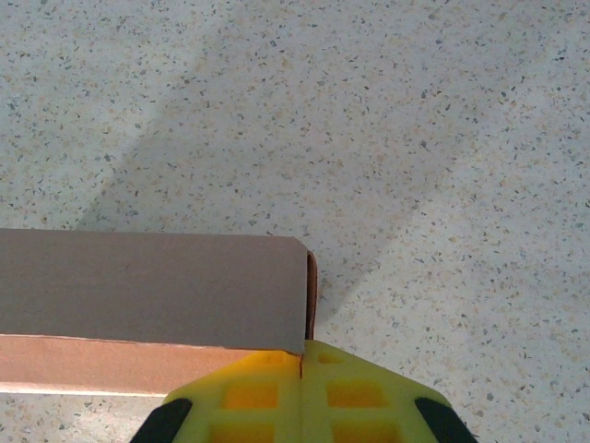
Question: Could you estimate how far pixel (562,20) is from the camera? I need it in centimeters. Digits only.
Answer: 22.2

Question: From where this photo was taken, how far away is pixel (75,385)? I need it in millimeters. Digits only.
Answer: 102

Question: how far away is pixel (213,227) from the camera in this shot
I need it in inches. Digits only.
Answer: 8.3

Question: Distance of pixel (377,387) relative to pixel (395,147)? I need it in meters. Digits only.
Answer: 0.169

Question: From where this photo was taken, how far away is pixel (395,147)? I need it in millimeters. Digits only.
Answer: 214

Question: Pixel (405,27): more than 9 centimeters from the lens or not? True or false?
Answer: True

